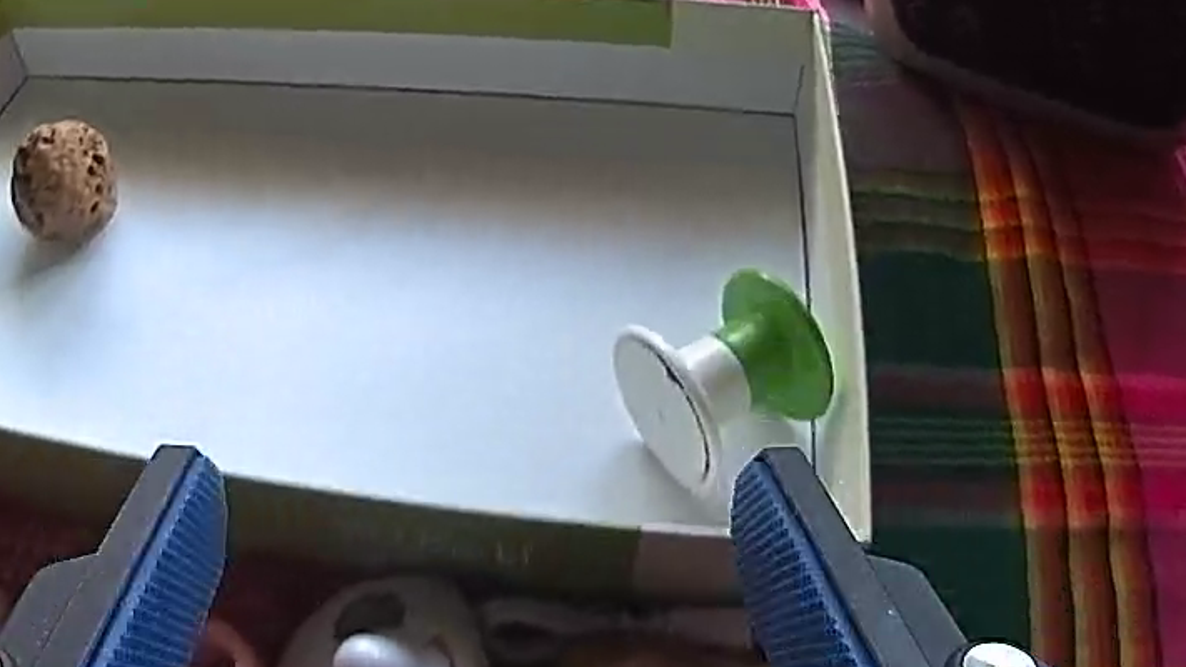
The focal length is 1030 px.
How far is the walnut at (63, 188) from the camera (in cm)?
25.3
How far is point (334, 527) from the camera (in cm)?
16.9
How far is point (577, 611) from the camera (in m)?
0.17
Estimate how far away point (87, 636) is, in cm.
8.0
